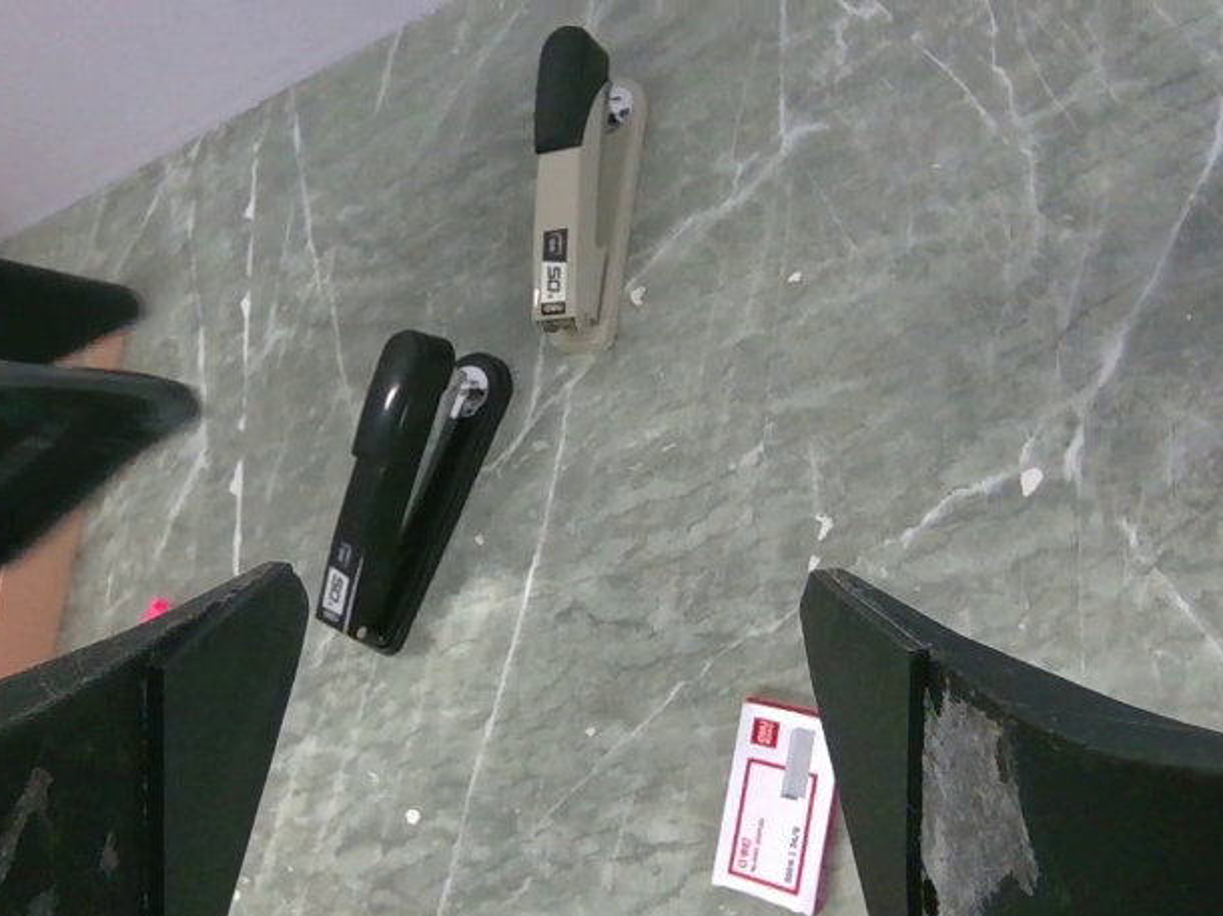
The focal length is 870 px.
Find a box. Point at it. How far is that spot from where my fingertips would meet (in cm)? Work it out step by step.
Where the fingertips would meet: at (551, 586), depth ≈ 14.9 cm
Box: at (778, 804), depth ≈ 32.1 cm
Ahead = object depth − fingertip depth = 32.1 − 14.9 = 17.2 cm
Right of the fingertips ≈ 7.7 cm
Down from the fingertips ≈ 10.2 cm
Distance = √(ahead² + right² + down²) = √(17.2² + 7.7² + 10.2²) = 21.4 cm
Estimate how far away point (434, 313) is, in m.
0.480
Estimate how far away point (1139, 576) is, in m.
0.300
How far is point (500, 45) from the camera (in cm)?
51.7
